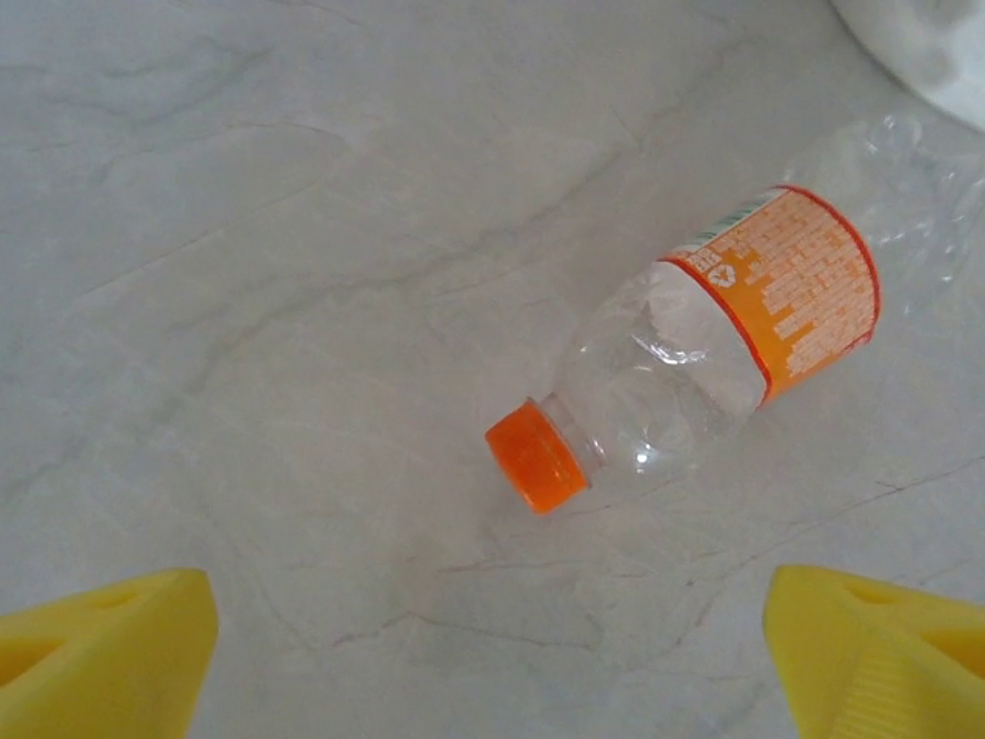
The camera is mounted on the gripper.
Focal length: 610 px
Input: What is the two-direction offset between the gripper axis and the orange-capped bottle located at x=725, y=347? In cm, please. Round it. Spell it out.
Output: Six centimetres to the right / one centimetre up.
